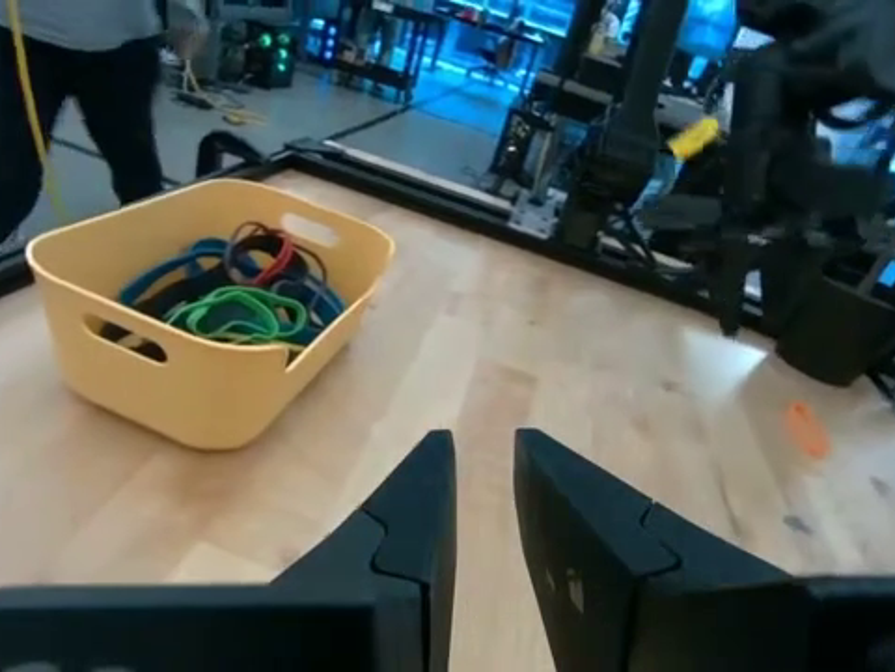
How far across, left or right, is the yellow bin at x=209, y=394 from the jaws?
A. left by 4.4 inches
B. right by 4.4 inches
A

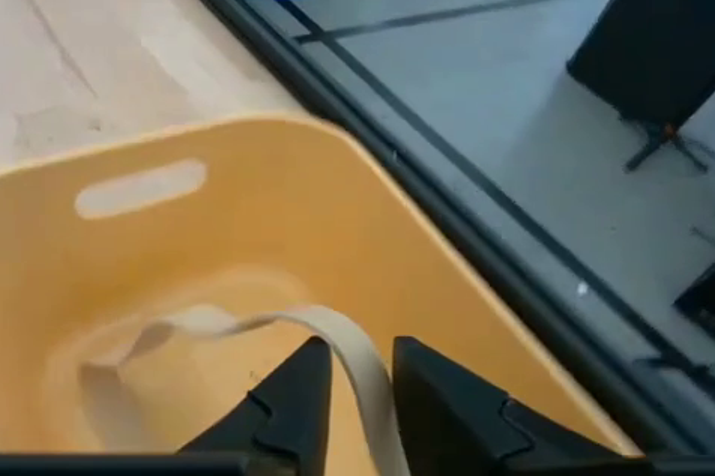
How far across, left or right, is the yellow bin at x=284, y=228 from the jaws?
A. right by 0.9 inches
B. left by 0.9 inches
B

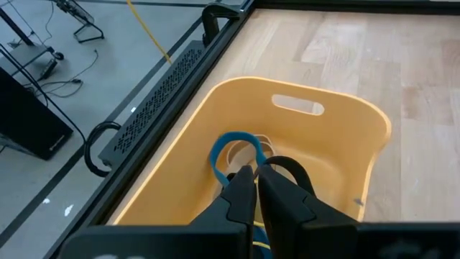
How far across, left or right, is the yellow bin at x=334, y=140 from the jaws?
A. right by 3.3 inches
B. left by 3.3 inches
A

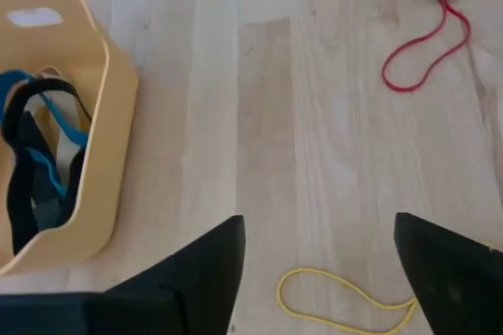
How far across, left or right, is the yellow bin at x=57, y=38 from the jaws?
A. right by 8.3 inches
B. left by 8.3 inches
B

